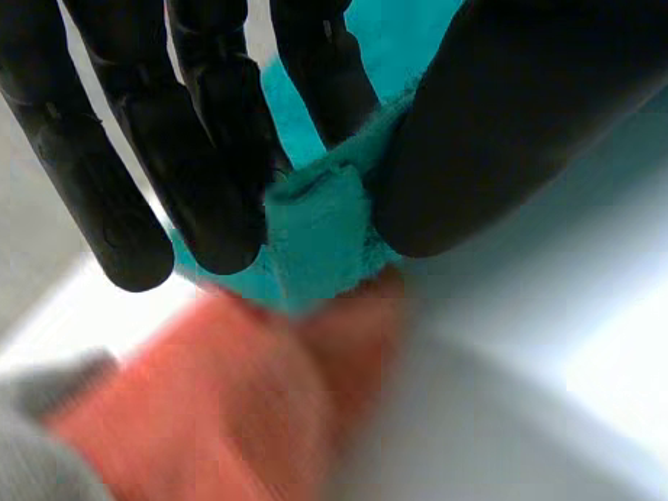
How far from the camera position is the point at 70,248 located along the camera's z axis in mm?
567

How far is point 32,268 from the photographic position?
21.81 inches

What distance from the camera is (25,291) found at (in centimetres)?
55.5

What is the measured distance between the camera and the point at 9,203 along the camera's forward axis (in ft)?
1.74

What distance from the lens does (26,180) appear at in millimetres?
535

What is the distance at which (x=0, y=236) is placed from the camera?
1.753 feet

